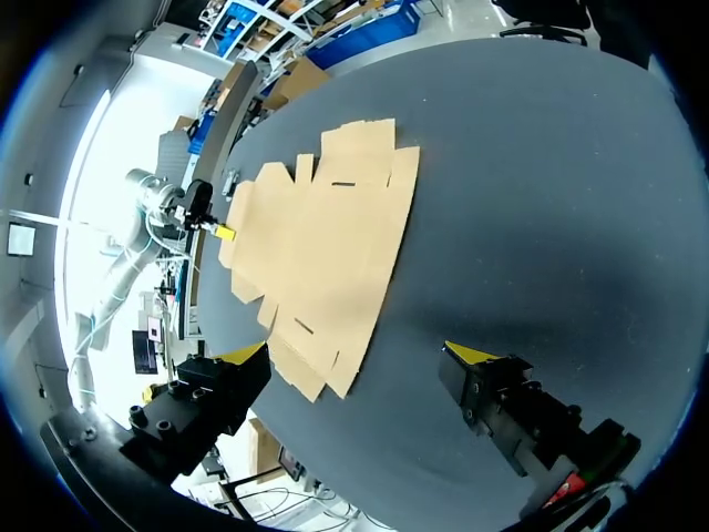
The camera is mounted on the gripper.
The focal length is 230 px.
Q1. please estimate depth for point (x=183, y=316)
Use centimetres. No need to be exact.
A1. 117 cm

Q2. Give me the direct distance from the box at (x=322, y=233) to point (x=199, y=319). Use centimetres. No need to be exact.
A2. 68 cm

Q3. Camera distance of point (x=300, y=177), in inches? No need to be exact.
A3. 14 in

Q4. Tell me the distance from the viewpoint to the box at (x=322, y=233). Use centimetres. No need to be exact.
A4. 30 cm

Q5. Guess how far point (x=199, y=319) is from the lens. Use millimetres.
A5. 679 mm

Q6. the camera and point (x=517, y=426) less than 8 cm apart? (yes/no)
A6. yes

